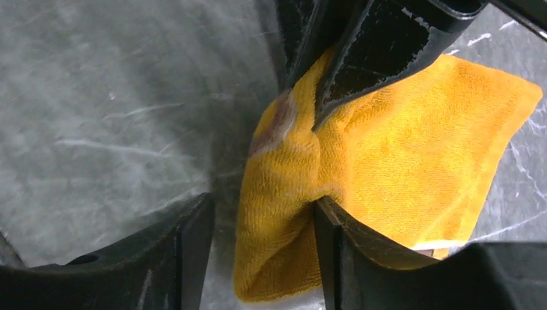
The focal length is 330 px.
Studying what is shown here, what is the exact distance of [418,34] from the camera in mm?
82

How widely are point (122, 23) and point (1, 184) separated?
0.239 ft

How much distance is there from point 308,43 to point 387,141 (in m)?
0.107

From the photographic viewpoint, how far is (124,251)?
3.25 inches

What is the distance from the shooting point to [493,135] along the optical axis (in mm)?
220

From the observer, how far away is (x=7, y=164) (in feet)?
0.375

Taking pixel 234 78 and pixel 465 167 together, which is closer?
pixel 234 78

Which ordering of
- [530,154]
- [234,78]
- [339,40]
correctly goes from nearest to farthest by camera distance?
1. [339,40]
2. [234,78]
3. [530,154]

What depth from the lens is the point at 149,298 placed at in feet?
0.260

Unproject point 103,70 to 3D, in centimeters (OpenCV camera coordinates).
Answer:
(-6.5, -3.2, 12.5)

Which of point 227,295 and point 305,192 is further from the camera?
point 227,295

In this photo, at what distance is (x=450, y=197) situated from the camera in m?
0.217

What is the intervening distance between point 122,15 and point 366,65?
0.094 metres

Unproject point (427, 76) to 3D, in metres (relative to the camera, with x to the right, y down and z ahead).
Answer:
(0.093, -0.048, 0.195)

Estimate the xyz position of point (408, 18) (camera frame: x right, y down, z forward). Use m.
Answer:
(0.034, -0.034, 0.080)

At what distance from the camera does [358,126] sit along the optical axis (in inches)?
6.54

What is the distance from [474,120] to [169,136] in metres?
0.192

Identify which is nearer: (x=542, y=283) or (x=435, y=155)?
(x=542, y=283)

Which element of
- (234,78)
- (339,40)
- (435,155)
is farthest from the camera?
(435,155)

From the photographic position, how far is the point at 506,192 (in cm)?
30.1

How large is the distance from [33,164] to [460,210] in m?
0.246

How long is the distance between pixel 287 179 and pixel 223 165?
0.040 m

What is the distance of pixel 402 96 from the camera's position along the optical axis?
18.3 cm
